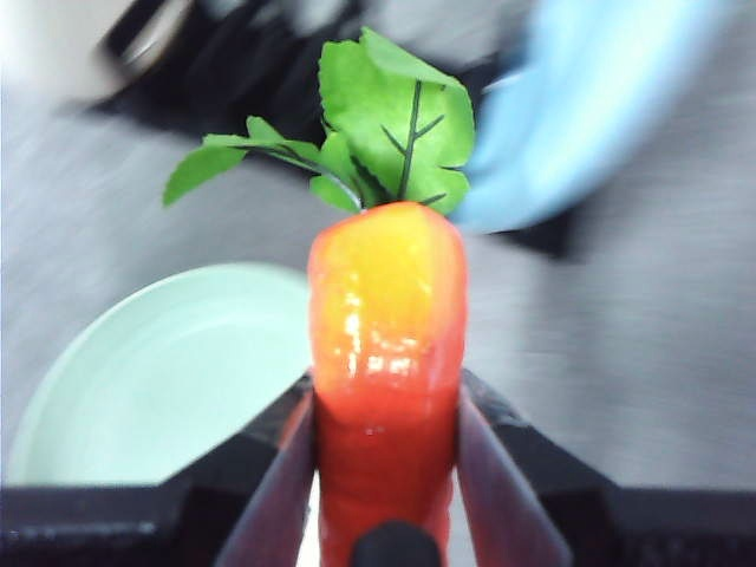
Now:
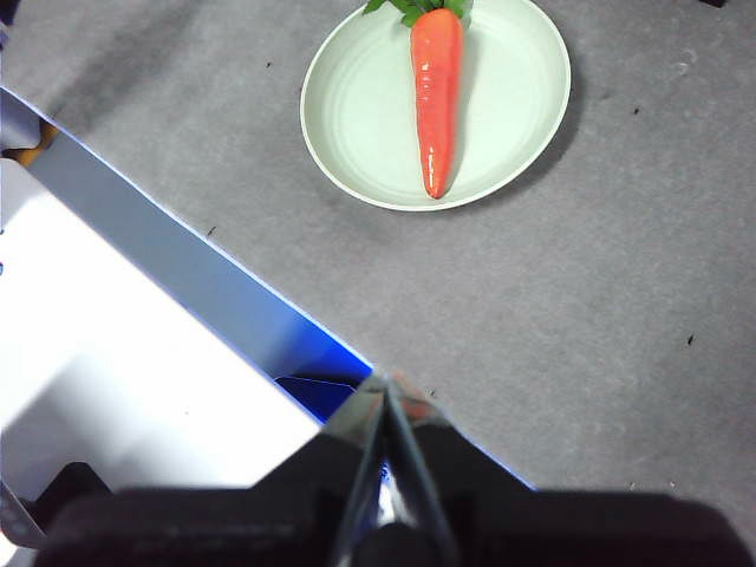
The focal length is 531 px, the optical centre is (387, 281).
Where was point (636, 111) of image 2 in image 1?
hidden
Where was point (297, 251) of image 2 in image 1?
out of view
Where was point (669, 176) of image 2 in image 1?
hidden
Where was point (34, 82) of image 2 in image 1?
out of view
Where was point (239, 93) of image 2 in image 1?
out of view
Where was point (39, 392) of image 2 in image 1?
out of view
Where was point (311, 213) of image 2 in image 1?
out of view
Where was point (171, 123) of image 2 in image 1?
out of view
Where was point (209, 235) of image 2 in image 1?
out of view
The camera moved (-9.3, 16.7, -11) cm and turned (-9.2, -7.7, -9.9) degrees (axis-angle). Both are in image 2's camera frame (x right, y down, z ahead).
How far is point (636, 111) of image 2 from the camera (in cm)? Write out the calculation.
In image 1: hidden, so can't triangulate
Estimated depth ≈ 37.7 cm
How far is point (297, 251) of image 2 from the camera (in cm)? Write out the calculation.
In image 1: out of view, so can't triangulate
Estimated depth ≈ 40.2 cm
